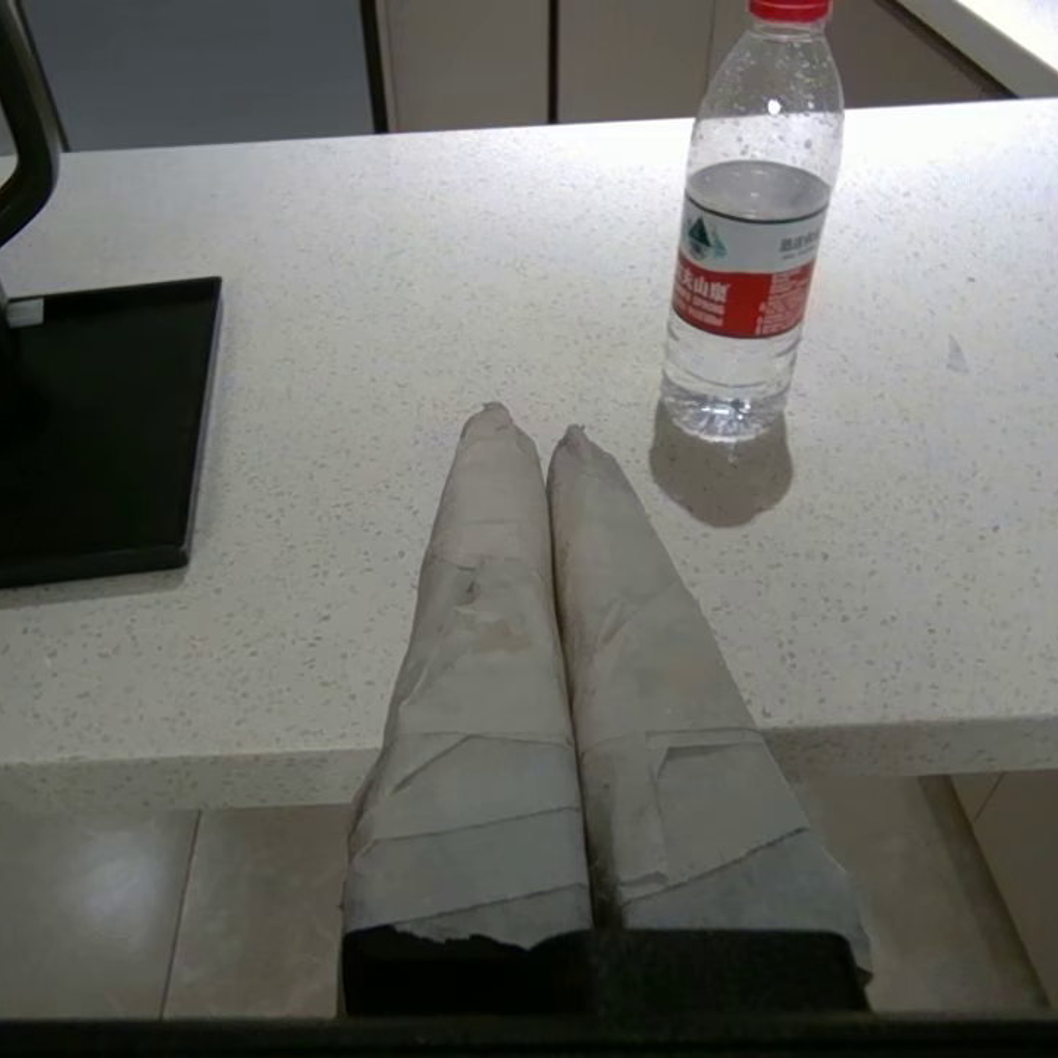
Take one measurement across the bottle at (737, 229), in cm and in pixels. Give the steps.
Real size: about 5.8 cm
Endpoints: (680, 223), (820, 238)
Size in the image = sqrt((820 - 680)^2 + (238 - 223)^2) = 141 px
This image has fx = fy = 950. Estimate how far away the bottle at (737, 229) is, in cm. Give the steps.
Distance from the camera = focal length * real size / size in the image = 950 * 5.8 / 141 = 39.1 cm
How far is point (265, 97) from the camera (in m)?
1.72
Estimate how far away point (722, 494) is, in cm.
43.4
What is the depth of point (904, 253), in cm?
57.8
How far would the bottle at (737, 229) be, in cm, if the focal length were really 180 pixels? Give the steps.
Distance from the camera = focal length * real size / size in the image = 180 * 5.8 / 141 = 7.4 cm
